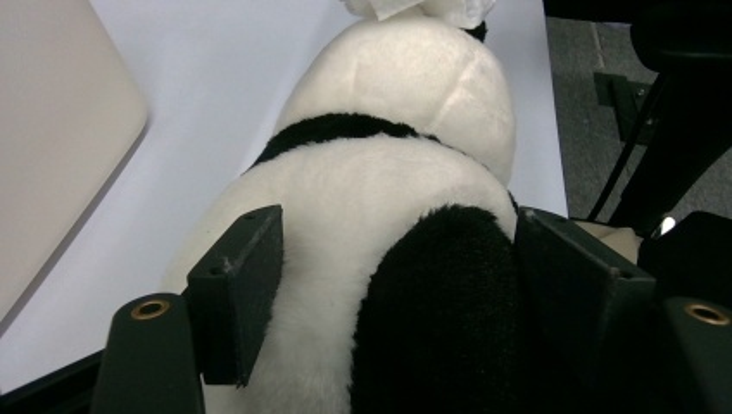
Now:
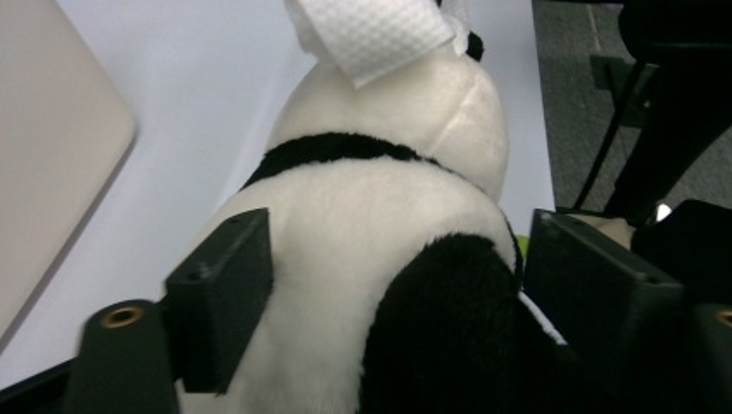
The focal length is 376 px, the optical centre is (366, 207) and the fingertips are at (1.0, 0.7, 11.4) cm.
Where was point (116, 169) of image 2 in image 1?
[125, 158]
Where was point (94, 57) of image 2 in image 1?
[115, 43]
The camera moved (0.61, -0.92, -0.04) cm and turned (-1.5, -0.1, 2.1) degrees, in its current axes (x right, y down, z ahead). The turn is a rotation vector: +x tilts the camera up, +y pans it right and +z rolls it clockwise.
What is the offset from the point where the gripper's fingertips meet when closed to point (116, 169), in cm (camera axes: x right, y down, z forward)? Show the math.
Match in image 1: (125, 158)
Lens distortion: small
With the camera's turn undone = (125, 158) rotated by (1.5, 0.1, -2.1) degrees = (123, 157)
Parallax in y = 157 − 169 = -12 px
Pixels from centre = 157 − 207 = -50 px
Depth = (focal length × move down − pixels from centre × move ahead) ÷ parallax = (376 × (-0.92) − (-50) × (-0.04)) ÷ (-12) = (-345.92 − 2) ÷ (-12) = -347.92 ÷ (-12) = 29.0 cm
Right of the camera ≈ -19.5 cm
Down from the camera ≈ -2.9 cm
Offset = (right, down, depth) − fingertips = (-19.5, -2.9, 29.0) − (1.0, 0.7, 11.4) = (-20.5, -3.6, 17.6) cm
Is that point where the fingertips would close? no
